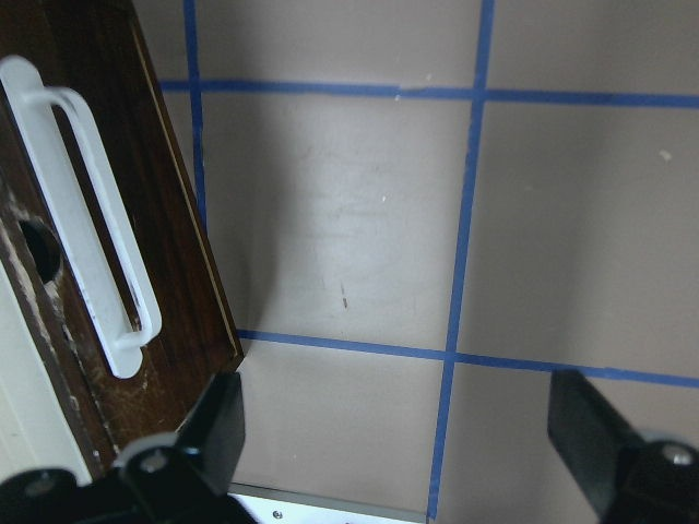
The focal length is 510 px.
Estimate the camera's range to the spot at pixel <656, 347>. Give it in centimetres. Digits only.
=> 45.3
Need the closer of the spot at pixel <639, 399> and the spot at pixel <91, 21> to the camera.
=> spot at pixel <91, 21>
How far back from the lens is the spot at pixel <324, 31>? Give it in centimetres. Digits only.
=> 40.9
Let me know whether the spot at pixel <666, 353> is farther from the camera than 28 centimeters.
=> Yes
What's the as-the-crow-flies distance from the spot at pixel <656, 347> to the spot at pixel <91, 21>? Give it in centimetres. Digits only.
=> 53.0
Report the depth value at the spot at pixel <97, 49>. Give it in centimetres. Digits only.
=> 37.0
